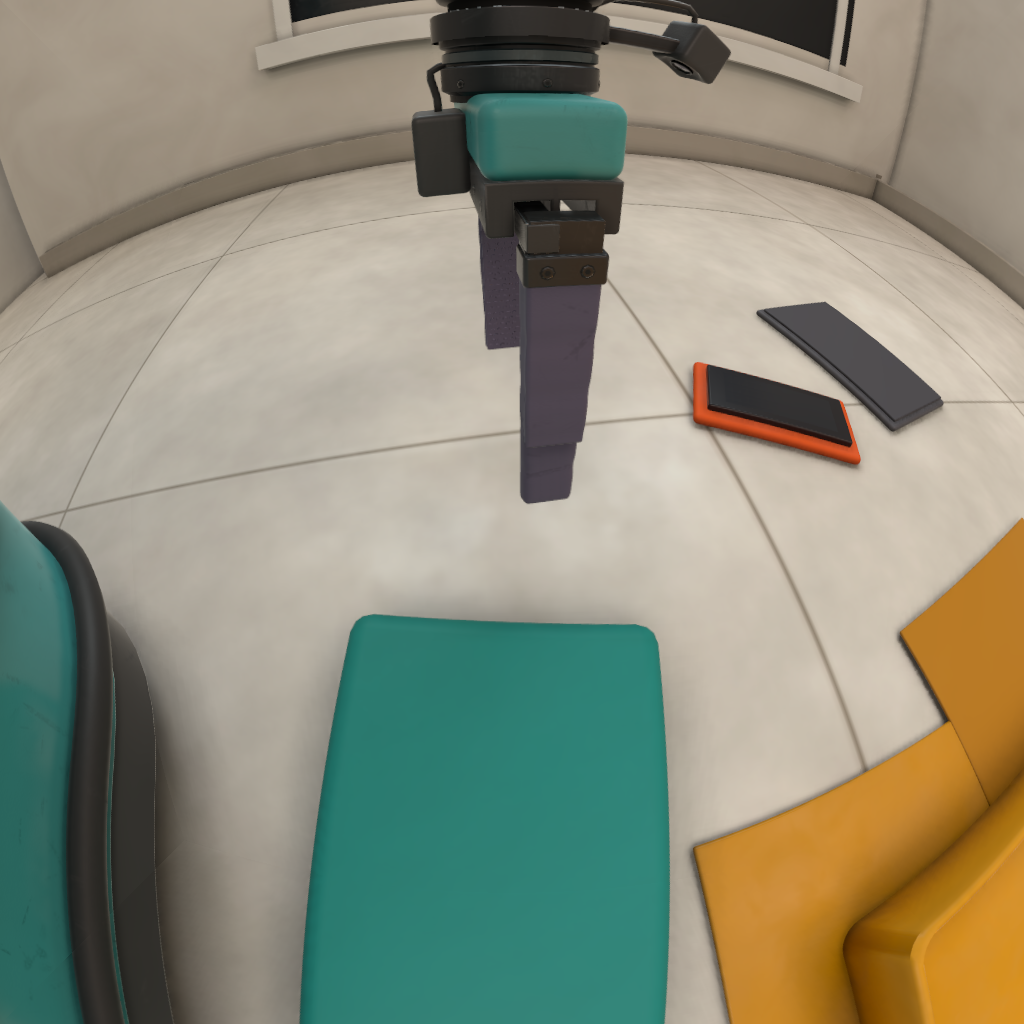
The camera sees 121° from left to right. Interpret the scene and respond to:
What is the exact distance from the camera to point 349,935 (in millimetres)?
130

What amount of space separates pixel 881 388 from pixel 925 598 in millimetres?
252

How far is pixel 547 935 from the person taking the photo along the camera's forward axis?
0.436 feet

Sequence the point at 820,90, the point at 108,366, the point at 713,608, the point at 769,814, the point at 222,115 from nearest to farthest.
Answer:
the point at 769,814 < the point at 713,608 < the point at 108,366 < the point at 222,115 < the point at 820,90

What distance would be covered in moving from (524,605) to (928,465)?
417mm

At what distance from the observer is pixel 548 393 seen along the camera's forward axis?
0.179 meters

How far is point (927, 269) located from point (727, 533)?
44.05 inches

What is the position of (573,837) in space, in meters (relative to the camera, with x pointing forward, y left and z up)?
(0.158, -0.024, -0.126)

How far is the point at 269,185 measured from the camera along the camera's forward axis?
1.022 metres

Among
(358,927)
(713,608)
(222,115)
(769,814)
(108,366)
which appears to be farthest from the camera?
(222,115)

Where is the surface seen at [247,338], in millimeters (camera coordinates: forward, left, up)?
(483, 308, 202)

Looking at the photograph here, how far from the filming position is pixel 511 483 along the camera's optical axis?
1.104ft

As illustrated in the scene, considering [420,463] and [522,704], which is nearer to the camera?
[522,704]

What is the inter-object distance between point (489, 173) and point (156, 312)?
2.428 ft

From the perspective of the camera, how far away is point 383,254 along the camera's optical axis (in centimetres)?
60.7

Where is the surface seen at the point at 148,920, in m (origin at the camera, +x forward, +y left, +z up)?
(0.121, 0.170, -0.191)

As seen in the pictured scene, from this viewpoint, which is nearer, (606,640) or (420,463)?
(606,640)

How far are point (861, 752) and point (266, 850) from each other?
1.105ft

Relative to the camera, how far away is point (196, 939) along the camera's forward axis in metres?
0.147

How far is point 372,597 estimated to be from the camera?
283 mm

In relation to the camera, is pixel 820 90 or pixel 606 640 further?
pixel 820 90

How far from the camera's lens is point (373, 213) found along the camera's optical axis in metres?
0.746

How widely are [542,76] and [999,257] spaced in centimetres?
171.2
